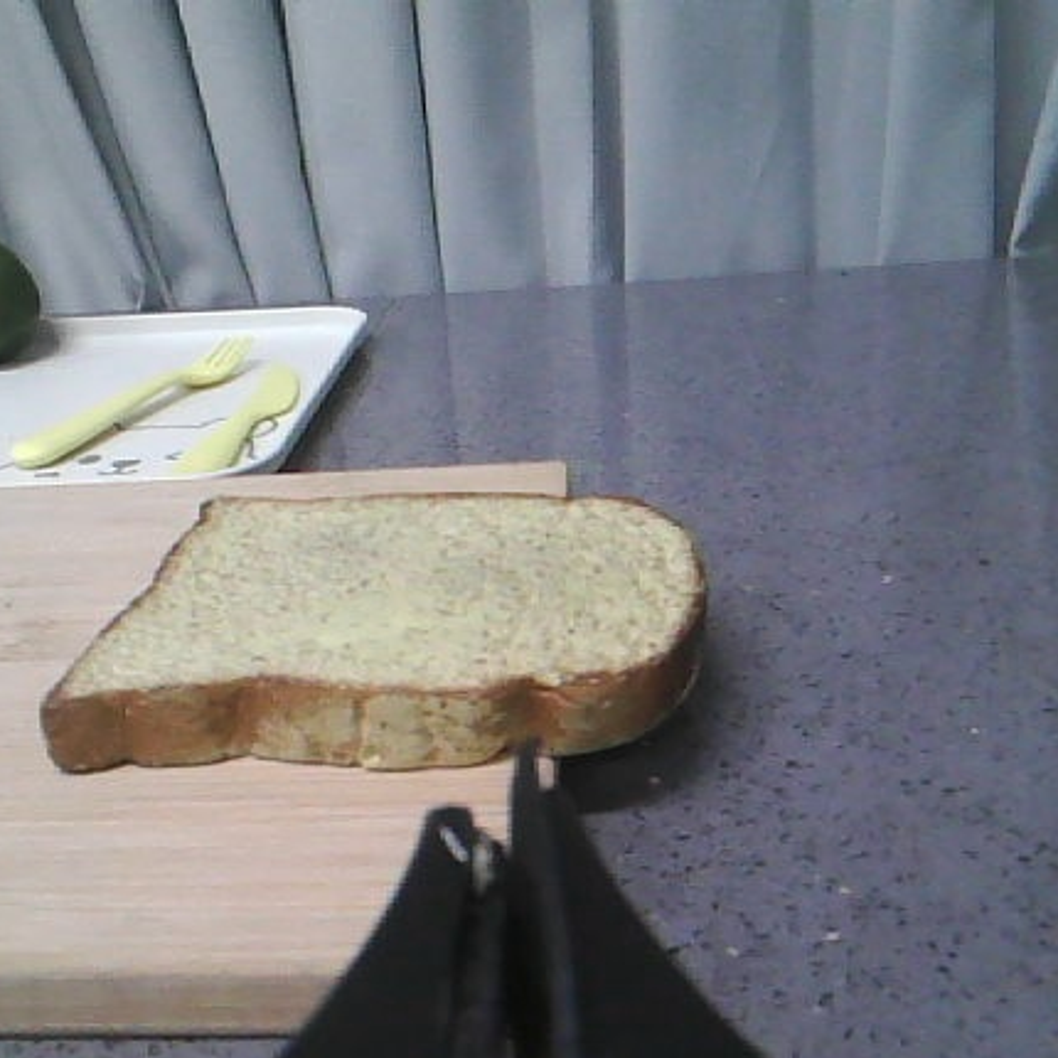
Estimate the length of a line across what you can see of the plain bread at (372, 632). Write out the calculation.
Real span ≈ 13.9 cm
Endpoints: (101, 634), (701, 630)
Span in the image = √((701 - 101)² + (634 - 630)²) = 600 px
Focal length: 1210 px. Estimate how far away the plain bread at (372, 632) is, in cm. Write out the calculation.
Distance from the camera = focal length · real span / span in the image = 1210 · 13.9 / 600 = 28.0 cm
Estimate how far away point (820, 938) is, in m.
0.225
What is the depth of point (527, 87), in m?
0.715
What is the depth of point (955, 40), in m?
0.664
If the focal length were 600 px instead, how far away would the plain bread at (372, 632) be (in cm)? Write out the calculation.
Distance from the camera = focal length · real span / span in the image = 600 · 13.9 / 600 = 13.9 cm
